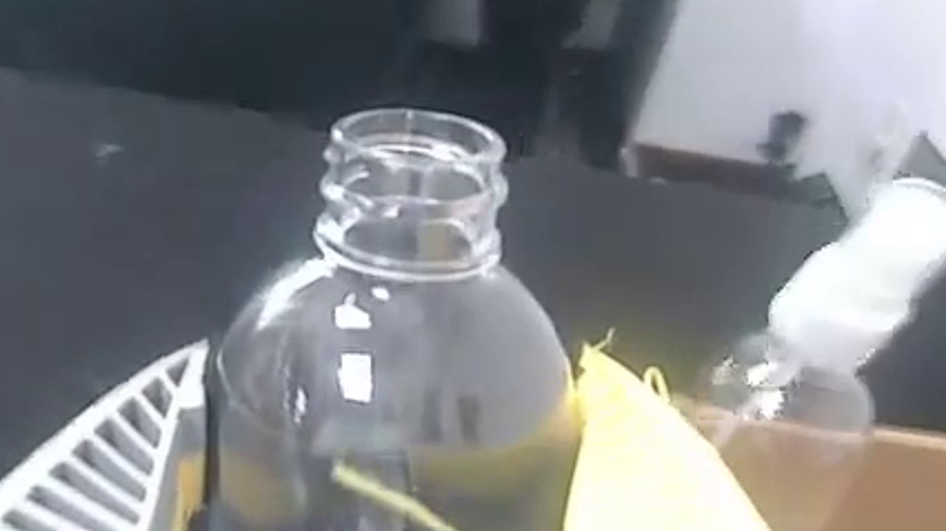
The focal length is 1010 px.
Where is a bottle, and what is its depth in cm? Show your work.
Position in the image: (394, 361)
Edges: (218, 423), (577, 428)
Apparent size = sqrt((577 - 218)^2 + (428 - 423)^2) = 359 px
Actual size: about 4.1 cm
Distance = focal length * actual size / apparent size = 1010 * 4.1 / 359 = 11.5 cm
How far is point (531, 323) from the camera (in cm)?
11.7
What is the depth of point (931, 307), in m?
0.462
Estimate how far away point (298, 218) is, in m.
0.454
